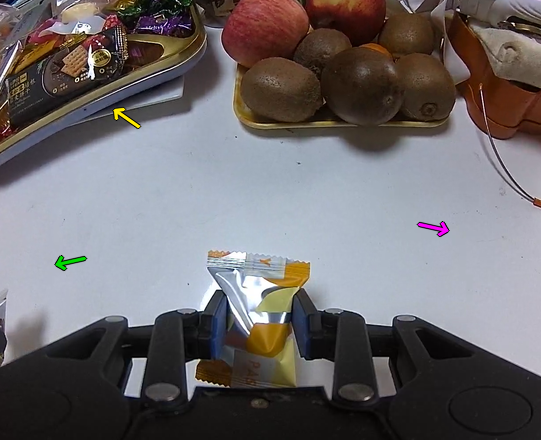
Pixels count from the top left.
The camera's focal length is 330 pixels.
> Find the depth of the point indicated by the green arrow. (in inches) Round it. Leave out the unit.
10
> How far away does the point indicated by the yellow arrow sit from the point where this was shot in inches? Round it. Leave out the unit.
11
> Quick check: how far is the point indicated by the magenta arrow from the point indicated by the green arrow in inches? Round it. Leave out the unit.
13
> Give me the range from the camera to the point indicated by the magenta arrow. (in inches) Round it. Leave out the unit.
9
